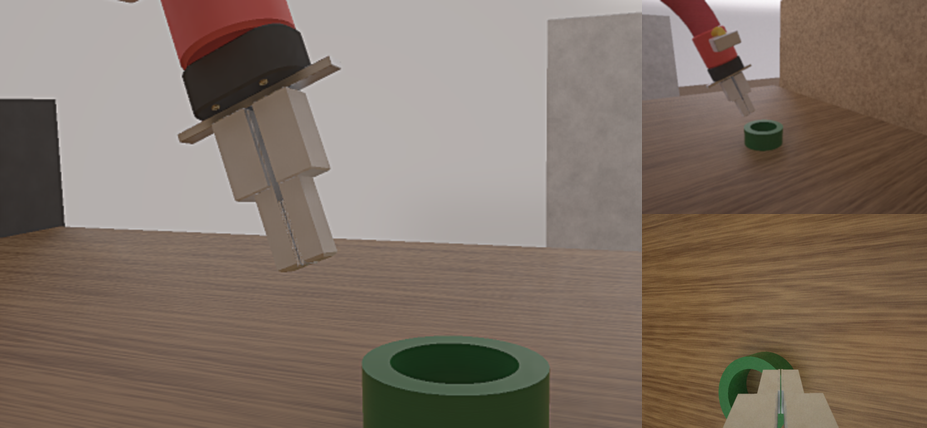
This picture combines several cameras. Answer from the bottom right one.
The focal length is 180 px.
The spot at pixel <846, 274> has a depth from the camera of 25.1 cm.
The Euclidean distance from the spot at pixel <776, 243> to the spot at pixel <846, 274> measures 12.1 cm.
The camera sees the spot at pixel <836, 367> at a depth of 25.4 cm.
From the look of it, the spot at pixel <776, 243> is 29.0 cm from the camera.
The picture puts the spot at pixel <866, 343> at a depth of 24.1 cm.
